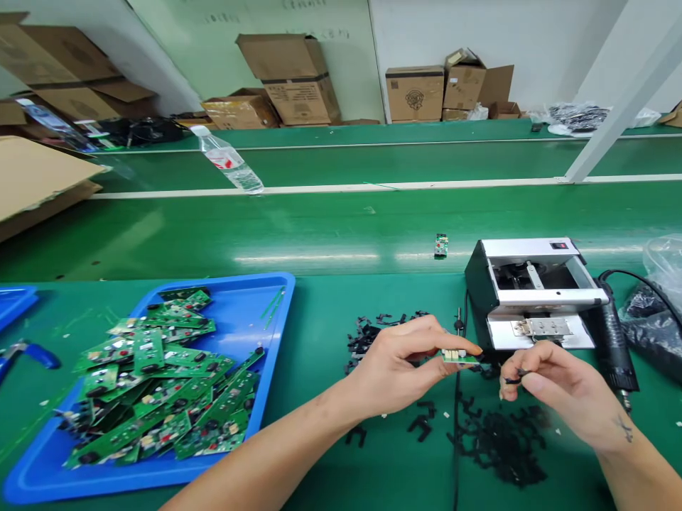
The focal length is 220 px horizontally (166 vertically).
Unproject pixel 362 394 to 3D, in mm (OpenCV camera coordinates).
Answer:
(19, 161, 198)

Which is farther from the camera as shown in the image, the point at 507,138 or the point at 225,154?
the point at 507,138

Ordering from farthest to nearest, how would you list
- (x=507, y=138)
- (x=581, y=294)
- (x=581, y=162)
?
(x=507, y=138)
(x=581, y=162)
(x=581, y=294)

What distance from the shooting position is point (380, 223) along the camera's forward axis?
0.58 meters

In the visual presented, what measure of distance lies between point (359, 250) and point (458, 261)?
229 millimetres

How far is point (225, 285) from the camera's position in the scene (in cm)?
52.7

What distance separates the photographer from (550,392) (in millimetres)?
148

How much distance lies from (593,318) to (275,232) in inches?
28.76

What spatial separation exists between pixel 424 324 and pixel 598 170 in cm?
143.1

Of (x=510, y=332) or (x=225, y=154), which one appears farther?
(x=225, y=154)

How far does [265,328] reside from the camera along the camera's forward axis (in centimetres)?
44.2

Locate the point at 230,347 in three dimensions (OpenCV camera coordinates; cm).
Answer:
(-17.3, 20.3, 44.7)

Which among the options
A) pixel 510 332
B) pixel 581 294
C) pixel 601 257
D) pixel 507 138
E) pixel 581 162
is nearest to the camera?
pixel 581 294

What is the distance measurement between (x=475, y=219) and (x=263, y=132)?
129.7 centimetres

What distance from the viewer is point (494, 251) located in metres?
0.25

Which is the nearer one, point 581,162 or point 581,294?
point 581,294

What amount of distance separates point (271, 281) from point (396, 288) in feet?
0.79

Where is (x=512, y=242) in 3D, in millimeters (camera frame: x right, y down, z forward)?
(229, -23, 253)

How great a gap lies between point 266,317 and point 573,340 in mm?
482

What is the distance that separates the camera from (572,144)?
0.70m

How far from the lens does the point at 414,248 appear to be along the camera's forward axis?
0.48m

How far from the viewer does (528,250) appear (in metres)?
0.24

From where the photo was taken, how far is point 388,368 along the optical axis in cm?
19.4
